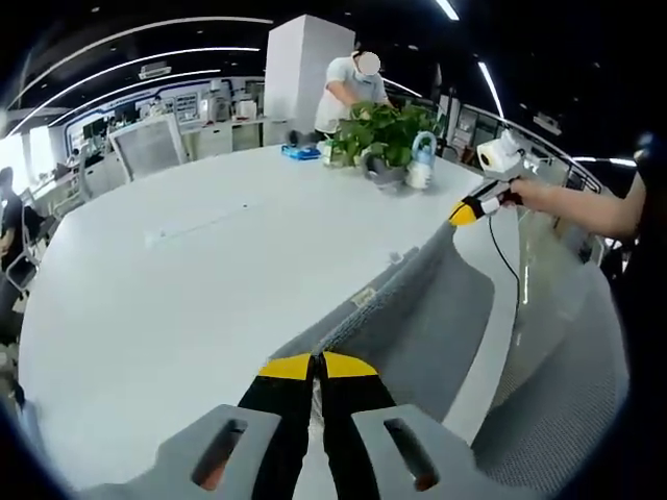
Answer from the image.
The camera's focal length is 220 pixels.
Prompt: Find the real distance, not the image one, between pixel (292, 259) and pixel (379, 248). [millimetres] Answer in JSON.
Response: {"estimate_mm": 163}

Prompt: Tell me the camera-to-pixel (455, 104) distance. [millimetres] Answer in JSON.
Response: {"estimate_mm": 4481}

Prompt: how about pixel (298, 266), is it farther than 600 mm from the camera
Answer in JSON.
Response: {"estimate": false}

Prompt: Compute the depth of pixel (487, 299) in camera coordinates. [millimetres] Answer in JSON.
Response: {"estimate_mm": 314}

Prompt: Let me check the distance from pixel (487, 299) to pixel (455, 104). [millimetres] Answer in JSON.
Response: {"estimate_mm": 7006}

